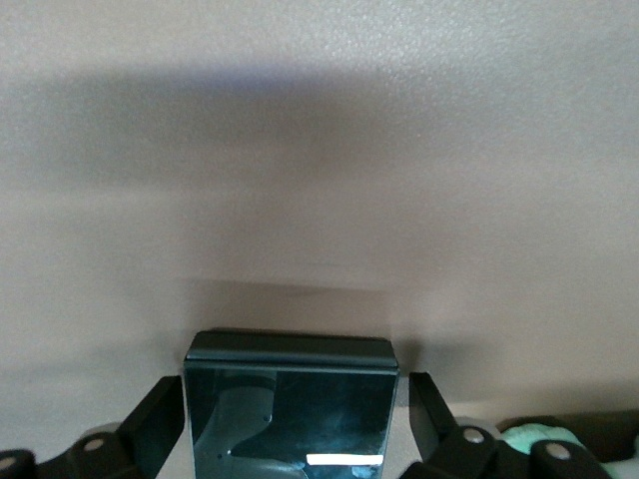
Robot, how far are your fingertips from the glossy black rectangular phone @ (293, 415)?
Straight-line range from the fingertips to the glossy black rectangular phone @ (293, 415): 3.2 cm.

